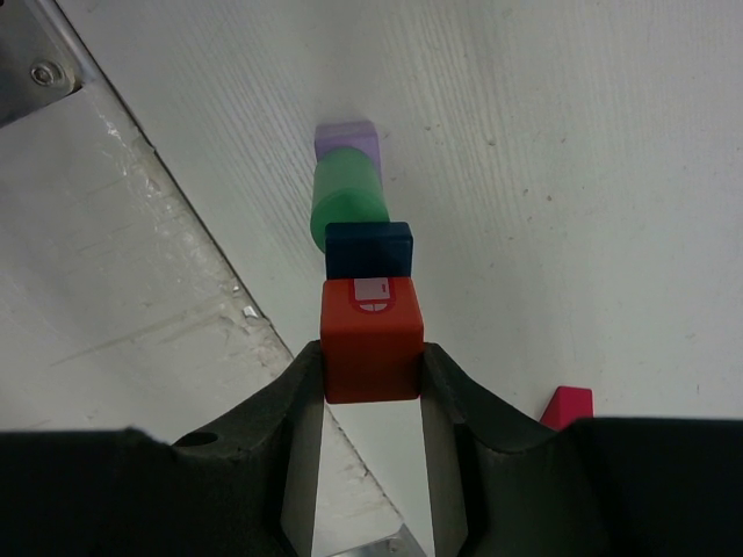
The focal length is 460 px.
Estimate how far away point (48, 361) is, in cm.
28.5
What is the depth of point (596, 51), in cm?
22.3
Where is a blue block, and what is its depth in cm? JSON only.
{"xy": [362, 250], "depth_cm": 15.6}
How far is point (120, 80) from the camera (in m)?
0.209
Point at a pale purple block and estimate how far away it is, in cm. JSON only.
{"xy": [360, 136], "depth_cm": 21.0}
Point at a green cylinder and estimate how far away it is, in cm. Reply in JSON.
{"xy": [346, 192], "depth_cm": 16.1}
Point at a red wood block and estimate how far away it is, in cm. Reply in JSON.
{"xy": [369, 319], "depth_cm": 13.4}
